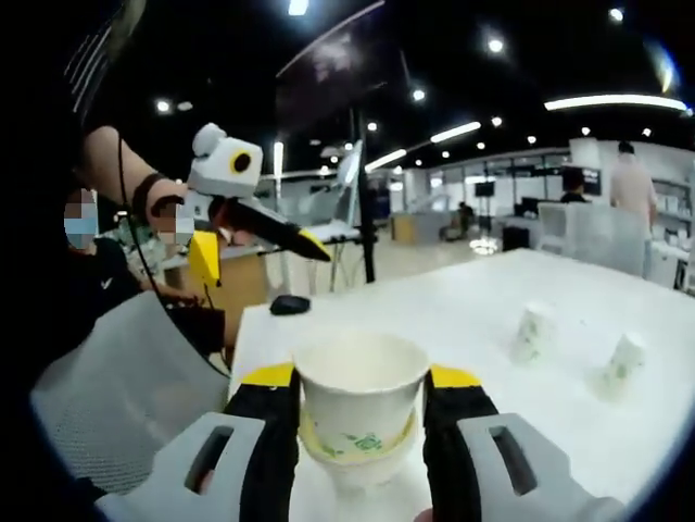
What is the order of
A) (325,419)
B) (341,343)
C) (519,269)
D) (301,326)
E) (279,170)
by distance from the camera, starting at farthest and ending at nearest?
(279,170) → (519,269) → (301,326) → (341,343) → (325,419)

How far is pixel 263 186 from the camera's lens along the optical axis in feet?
16.775

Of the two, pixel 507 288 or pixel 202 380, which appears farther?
pixel 507 288

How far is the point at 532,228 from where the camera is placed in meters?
3.213

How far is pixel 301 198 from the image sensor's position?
5.509 meters

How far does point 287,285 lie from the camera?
213.9 centimetres

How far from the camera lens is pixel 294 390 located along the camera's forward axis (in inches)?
3.25

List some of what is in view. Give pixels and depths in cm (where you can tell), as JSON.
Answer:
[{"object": "white paper cup", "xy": [359, 389], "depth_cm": 7.8}, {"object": "white table", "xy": [543, 402]}]

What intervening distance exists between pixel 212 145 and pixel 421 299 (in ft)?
1.625

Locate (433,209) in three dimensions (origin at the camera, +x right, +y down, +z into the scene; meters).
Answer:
(1.719, -1.285, 5.045)

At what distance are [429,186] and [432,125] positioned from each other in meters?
1.653

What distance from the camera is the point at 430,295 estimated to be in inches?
21.08

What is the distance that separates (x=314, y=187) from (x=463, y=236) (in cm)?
379.9

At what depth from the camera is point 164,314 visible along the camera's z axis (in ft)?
0.712

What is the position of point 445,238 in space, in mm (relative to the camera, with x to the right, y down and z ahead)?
(1970, -599, 4999)

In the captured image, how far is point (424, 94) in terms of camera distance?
8.691 ft

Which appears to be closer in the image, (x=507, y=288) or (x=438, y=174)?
(x=507, y=288)

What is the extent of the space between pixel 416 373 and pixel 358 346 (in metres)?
0.037
